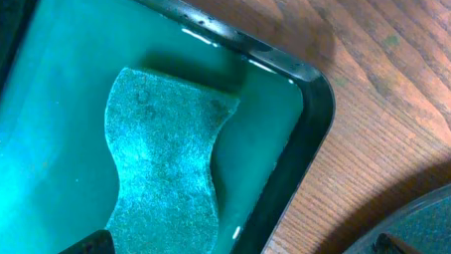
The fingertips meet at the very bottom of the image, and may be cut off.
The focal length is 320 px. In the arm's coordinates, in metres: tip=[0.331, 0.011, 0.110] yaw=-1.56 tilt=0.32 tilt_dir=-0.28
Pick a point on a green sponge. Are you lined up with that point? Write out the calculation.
Green sponge: pixel (167, 115)
Where the gripper would land: (224, 160)
Gap right in the picture ≈ -0.033 m
Gap up in the picture ≈ 0.032 m
Picture right, in the arm's axes = (cos(yaw), sin(yaw)) = (cos(-1.56), sin(-1.56)) = (0.011, -1.000)
Picture up, in the arm's axes = (-sin(yaw), cos(yaw)) = (1.000, 0.011)
Move = gap right * picture right + gap up * picture up = -0.033 * (0.011, -1.000) + 0.032 * (1.000, 0.011) = (0.032, 0.033) m
Target = tip + move = (0.331, 0.011) + (0.032, 0.033) = (0.363, 0.044) m
Length of the move = sqrt(0.032^2 + 0.033^2) = 0.046 m
Lined up (within 0.02 m)? 0.046 >= 0.02, so no
